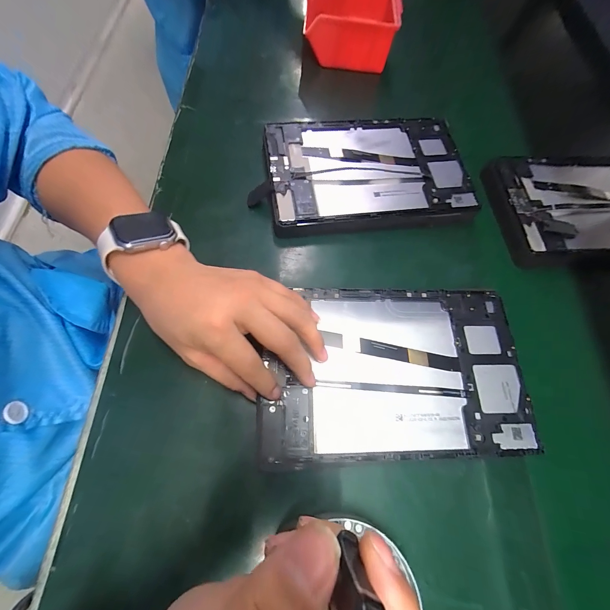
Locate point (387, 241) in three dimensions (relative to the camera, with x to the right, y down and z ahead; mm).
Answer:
(99, -76, 343)

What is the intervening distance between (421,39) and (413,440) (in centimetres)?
78.6

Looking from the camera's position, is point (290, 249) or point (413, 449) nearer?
point (413, 449)

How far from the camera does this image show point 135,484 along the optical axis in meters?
0.236

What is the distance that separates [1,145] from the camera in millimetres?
245

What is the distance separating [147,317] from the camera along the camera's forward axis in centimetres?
23.1

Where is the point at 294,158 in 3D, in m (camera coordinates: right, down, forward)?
(-0.013, -0.174, 0.337)

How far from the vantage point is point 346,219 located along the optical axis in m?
0.313

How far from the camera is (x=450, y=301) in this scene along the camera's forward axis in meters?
0.287

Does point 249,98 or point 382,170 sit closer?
point 382,170

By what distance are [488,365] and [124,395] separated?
33.2 centimetres

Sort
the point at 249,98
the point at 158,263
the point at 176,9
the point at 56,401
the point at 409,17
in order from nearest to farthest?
the point at 158,263, the point at 56,401, the point at 249,98, the point at 409,17, the point at 176,9

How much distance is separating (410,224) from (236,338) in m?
0.243

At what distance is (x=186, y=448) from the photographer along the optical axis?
0.812 feet

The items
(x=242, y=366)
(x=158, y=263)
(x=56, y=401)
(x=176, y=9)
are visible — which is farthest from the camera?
(x=176, y=9)

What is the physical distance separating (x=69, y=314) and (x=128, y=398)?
11.3 centimetres

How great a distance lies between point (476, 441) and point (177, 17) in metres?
0.877

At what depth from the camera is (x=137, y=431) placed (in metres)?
0.251

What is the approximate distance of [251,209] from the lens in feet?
1.103

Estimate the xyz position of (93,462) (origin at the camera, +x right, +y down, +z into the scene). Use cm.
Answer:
(-17.2, 12.7, 23.9)

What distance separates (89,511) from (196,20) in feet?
2.532

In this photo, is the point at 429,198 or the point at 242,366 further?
the point at 429,198

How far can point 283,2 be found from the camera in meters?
0.488
